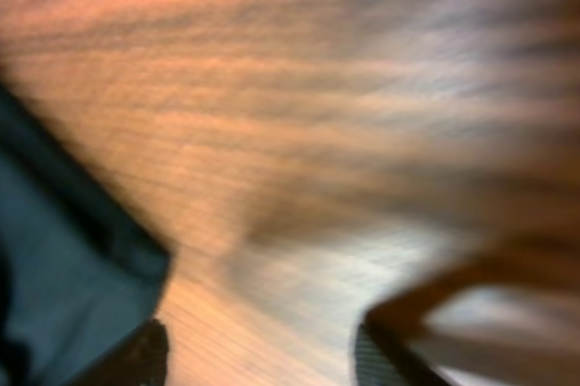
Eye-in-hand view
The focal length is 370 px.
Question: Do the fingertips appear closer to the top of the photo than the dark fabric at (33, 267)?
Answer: No.

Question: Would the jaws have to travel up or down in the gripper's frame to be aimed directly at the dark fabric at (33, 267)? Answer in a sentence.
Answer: In gripper coordinates, the vertical direction toward the dark fabric at (33, 267) is down.

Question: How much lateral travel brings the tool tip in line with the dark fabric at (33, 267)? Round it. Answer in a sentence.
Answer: The left/right gap between the gripper fingers and the dark fabric at (33, 267) measures 11 centimetres left.

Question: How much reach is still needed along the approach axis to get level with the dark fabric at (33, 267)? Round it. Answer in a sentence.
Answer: In the pointing direction, the distance still to close between the jaws and the dark fabric at (33, 267) is 7 centimetres.

